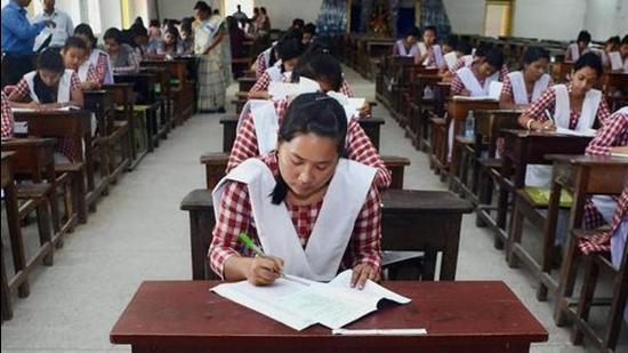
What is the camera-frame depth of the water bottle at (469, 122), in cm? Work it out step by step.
Edges: (469, 110), (468, 138)
Real size across the line of sight ≈ 21.7 cm
Apparent size = sqrt((469 - 468)^2 + (138 - 110)^2) = 28 px
Focal length ≈ 620 px
Depth = focal length * real size / apparent size = 620 * 21.7 / 28 = 480.5 cm
